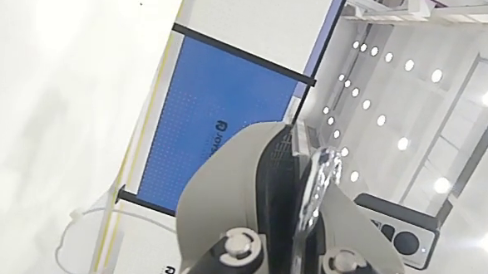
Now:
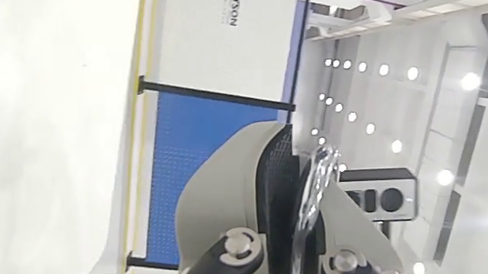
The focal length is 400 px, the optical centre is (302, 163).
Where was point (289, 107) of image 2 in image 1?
[309, 81]
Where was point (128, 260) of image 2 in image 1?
[119, 193]
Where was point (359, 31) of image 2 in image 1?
[394, 20]
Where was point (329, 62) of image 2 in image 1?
[357, 45]
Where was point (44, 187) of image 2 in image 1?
[81, 114]
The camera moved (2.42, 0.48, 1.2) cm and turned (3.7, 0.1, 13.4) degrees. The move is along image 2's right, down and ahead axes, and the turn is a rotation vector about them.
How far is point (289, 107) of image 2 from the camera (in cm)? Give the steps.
In image 1: (309, 81)
Lens distortion: small
Corrected for the turn = (309, 81) rotated by (-3.7, -0.1, -13.4) degrees = (292, 108)
Disparity in x = 292 - 289 = 3 px, too small to triangulate
Estimated depth: about 307.6 cm
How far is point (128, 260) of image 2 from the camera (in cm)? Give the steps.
In image 1: (119, 193)
Lens distortion: small
Corrected for the turn = (119, 193) rotated by (-3.7, -0.1, -13.4) degrees = (131, 261)
Disparity in x = 131 - 128 = 3 px, too small to triangulate
Estimated depth: about 336.0 cm
